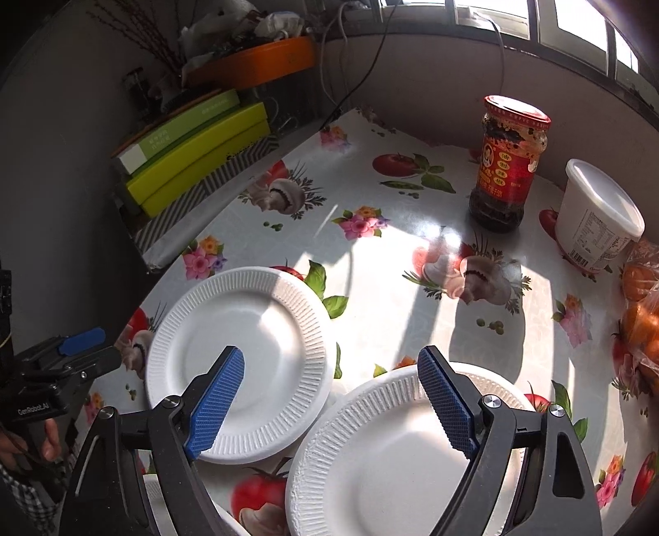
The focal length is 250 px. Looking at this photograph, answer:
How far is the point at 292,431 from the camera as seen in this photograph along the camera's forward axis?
144 millimetres

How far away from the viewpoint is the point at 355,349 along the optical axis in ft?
0.609

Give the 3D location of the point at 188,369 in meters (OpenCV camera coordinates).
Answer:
(-0.127, 0.081, 0.192)

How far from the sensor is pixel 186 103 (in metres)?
0.319

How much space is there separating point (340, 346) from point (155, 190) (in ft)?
1.154

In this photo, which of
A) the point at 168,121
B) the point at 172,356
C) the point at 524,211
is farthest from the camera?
the point at 168,121

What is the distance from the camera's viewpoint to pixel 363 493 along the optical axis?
0.121m

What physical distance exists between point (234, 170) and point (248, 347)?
33.7cm

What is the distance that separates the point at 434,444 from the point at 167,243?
0.414 m

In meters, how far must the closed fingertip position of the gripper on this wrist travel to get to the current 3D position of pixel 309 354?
0.060

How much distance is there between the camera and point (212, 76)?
337 mm

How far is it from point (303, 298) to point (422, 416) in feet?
0.433

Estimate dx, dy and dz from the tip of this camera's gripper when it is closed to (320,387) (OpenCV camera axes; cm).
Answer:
(-0.7, 3.7, 3.4)

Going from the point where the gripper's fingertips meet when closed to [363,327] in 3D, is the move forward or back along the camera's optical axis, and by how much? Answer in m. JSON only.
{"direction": "forward", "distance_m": 0.066}

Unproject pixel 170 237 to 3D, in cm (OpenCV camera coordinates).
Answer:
(-25.1, -6.7, 33.9)

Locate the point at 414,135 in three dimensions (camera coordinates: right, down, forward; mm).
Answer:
(156, -262, 389)

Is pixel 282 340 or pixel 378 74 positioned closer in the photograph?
pixel 282 340

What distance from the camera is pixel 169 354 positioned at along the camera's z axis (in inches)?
7.68

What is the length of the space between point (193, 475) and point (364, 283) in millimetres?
193

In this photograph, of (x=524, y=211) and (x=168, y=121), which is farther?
(x=168, y=121)

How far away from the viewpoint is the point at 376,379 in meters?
0.151

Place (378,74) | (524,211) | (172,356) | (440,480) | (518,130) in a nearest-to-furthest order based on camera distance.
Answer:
(440,480) → (518,130) → (172,356) → (524,211) → (378,74)

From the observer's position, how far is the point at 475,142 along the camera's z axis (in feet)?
1.106

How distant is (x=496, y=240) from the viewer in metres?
0.219

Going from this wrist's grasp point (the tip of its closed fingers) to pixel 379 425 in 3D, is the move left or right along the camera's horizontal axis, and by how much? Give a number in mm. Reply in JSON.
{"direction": "right", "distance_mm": 31}

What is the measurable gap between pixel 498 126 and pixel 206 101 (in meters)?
0.436
